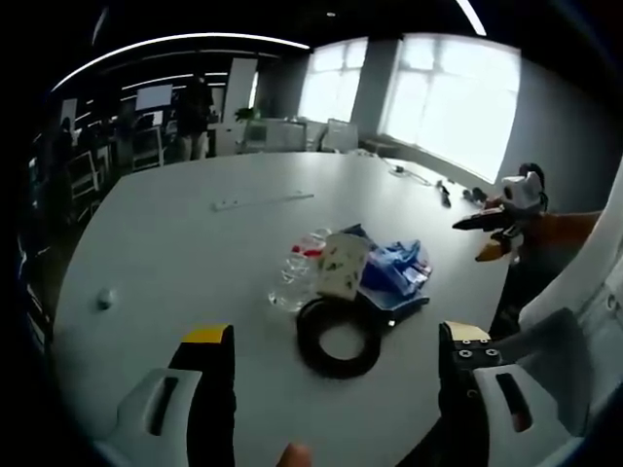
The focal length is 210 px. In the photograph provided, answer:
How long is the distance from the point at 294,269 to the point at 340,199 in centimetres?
38.8

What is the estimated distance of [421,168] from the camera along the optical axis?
161.0 cm

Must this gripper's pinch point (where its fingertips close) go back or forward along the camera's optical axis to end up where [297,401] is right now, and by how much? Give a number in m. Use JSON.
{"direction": "forward", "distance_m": 0.041}

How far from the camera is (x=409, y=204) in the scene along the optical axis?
0.723m

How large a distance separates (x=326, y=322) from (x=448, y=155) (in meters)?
2.454

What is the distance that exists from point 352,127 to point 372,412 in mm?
2525

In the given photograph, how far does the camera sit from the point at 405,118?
224.6cm

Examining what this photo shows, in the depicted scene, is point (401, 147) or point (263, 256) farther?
point (401, 147)

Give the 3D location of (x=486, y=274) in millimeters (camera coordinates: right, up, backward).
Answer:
(407, -92, -429)

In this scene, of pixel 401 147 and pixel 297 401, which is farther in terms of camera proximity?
pixel 401 147

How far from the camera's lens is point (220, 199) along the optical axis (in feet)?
1.605

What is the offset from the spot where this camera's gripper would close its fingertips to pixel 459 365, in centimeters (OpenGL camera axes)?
(5.6, -0.2, 6.2)

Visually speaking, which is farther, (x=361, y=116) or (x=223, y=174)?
(x=361, y=116)

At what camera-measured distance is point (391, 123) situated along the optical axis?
2.419m

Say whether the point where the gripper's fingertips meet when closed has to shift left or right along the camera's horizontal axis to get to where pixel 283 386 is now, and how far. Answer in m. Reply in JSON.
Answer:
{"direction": "left", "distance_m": 0.049}

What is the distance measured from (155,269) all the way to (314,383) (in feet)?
1.012

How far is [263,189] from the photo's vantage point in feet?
1.939

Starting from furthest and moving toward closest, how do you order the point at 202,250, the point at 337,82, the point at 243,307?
the point at 337,82 → the point at 202,250 → the point at 243,307

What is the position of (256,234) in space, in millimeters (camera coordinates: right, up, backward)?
(-150, 10, -393)

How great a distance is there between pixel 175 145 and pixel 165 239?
2614 mm

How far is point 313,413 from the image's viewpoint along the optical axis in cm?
15.6

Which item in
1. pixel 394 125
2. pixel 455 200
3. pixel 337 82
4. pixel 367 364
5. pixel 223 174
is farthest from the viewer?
pixel 337 82

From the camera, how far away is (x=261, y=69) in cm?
414.9

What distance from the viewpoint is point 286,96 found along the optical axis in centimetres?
402.7

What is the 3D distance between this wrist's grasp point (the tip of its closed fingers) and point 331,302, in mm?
148

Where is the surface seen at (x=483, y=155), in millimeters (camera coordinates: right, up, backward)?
(1624, 910, -1641)

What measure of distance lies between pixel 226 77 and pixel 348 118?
392.9 cm
